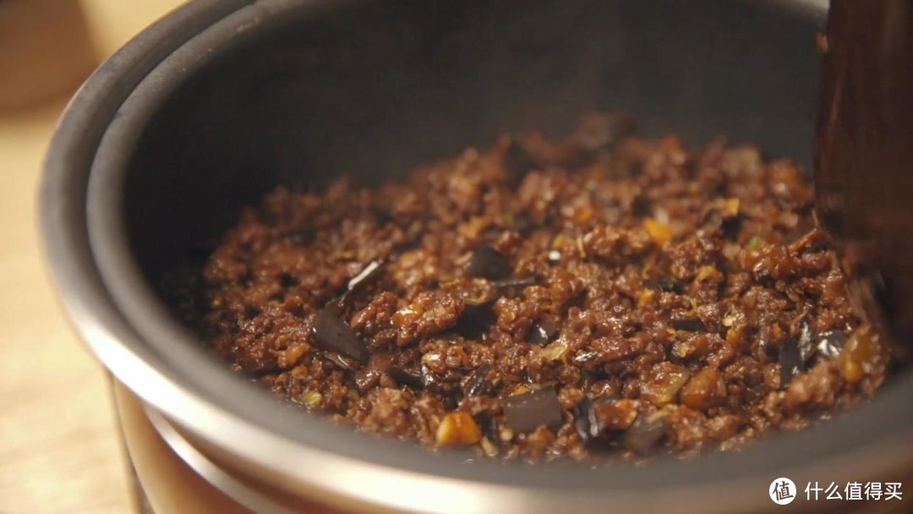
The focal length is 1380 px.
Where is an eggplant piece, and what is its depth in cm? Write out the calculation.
Pixel: (533, 410)
Edges: (504, 413), (560, 407)
Size in the image = √((560 − 504)² + (413 − 407)²) = 56 px
True size ≈ 1.4 cm
Depth = focal length × true size ÷ size in the image = 1380 × 1.4 ÷ 56 = 34.5 cm
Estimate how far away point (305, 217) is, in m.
0.421
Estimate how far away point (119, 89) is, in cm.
34.4
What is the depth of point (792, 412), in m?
0.333
